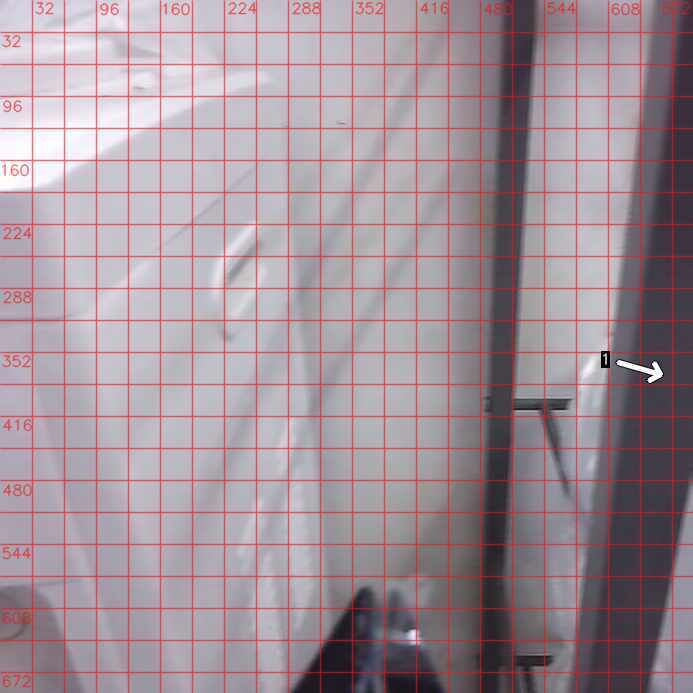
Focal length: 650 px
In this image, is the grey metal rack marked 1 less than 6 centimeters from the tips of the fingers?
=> no
